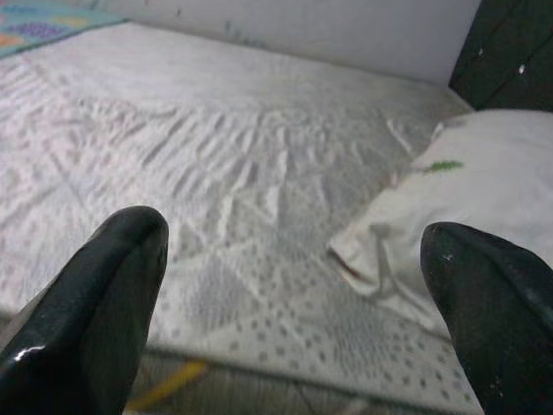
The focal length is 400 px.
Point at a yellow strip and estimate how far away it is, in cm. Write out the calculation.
Location: (164, 387)
Edges: (128, 411), (205, 361)
Apparent size = sqrt((205 - 128)^2 + (411 - 361)^2) = 92 px
True size: about 8.1 cm
Depth = focal length * true size / apparent size = 400 * 8.1 / 92 = 35.2 cm
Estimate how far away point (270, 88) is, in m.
1.053
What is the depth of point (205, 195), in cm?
55.6
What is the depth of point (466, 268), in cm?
8.3
